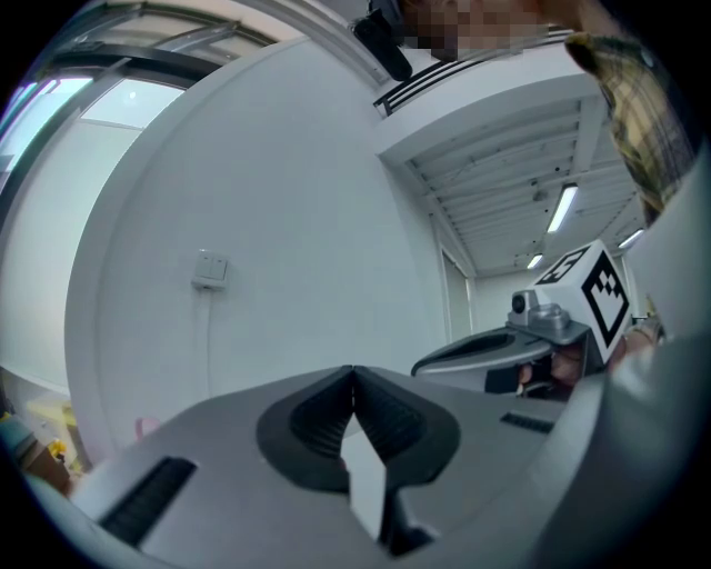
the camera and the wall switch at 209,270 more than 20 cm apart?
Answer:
yep
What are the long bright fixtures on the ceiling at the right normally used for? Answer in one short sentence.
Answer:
They are used to light up the room.
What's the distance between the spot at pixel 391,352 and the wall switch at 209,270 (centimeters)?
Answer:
85.3
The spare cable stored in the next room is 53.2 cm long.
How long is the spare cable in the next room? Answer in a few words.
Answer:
53.2 cm
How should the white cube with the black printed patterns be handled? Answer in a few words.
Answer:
Gently, keeping the patterns clean and uncovered
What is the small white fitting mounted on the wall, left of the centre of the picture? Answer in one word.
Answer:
Switch
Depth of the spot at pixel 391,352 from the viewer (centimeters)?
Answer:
84.6
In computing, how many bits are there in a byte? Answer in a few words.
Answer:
Eight bits
